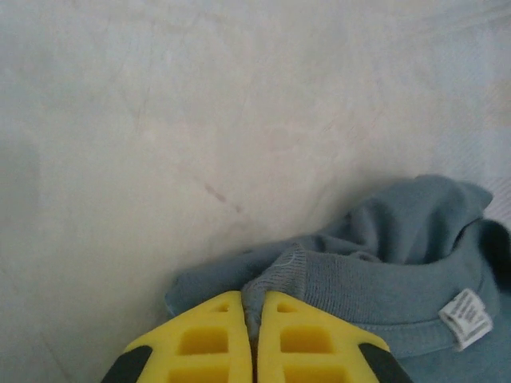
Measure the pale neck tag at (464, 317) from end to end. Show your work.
True size ≈ 1.8 cm
Opposite edges: (452, 299), (478, 338)
Apparent size = sqrt((478 - 452)^2 + (338 - 299)^2) = 47 px
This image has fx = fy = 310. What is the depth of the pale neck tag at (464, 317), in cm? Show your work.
Distance = focal length * true size / apparent size = 310 * 1.8 / 47 = 11.9 cm
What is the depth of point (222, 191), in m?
0.106
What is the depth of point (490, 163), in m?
0.356
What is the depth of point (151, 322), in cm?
9.0
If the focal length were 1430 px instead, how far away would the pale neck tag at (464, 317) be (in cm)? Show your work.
Distance = focal length * true size / apparent size = 1430 * 1.8 / 47 = 54.8 cm
